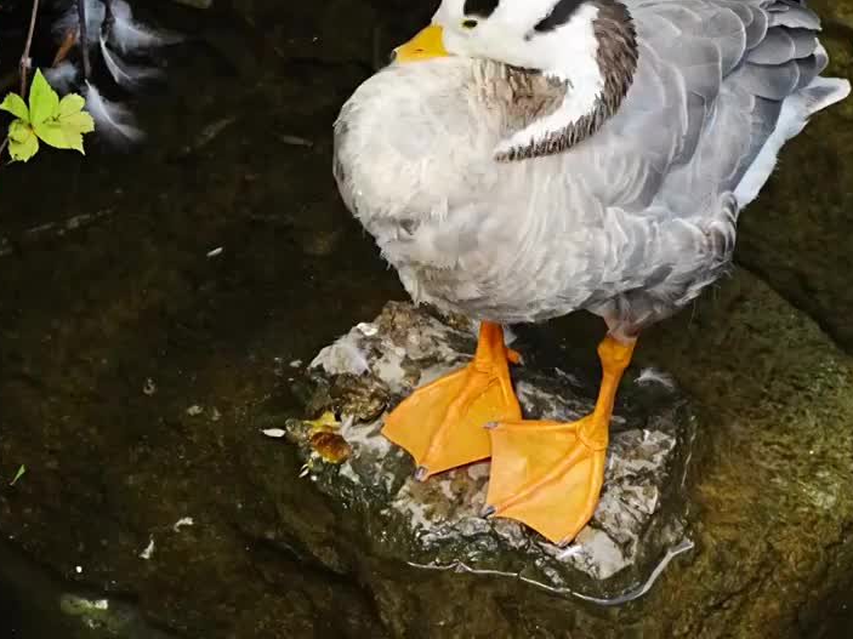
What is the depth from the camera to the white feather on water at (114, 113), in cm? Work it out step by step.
Opposite edges: (80, 92), (143, 136)
Real size across the view ≈ 22.3 cm
Size in the image = sqrt((143 - 80)^2 + (136 - 92)^2) = 77 px
Focal length ≈ 1420 px
Depth = focal length * real size / size in the image = 1420 * 22.3 / 77 = 411.2 cm
